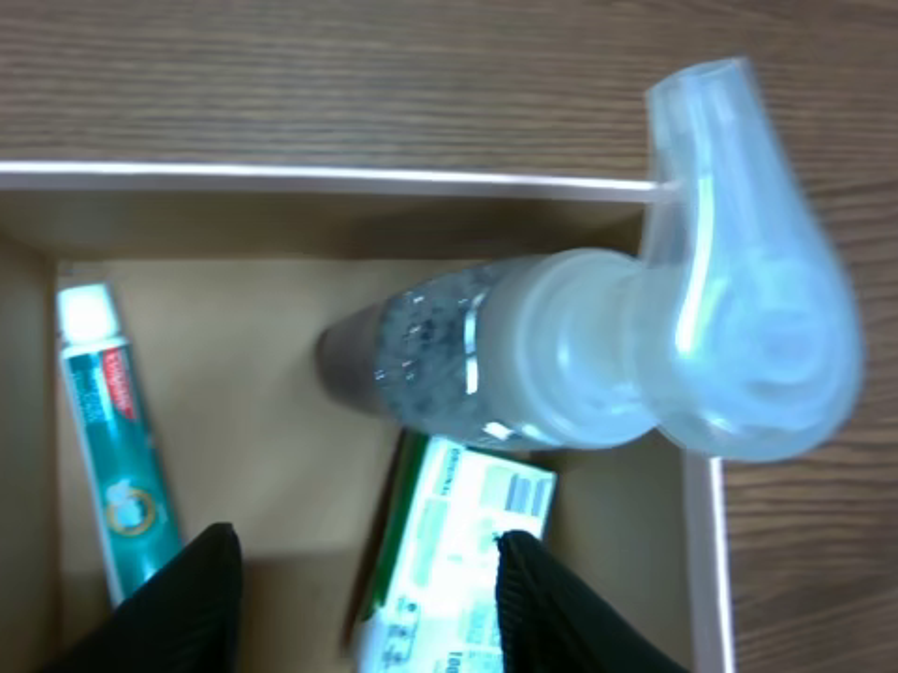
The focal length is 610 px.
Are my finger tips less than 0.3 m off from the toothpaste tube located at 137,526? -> yes
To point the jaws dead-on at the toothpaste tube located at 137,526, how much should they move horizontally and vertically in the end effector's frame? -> left 0.079 m, down 0.073 m
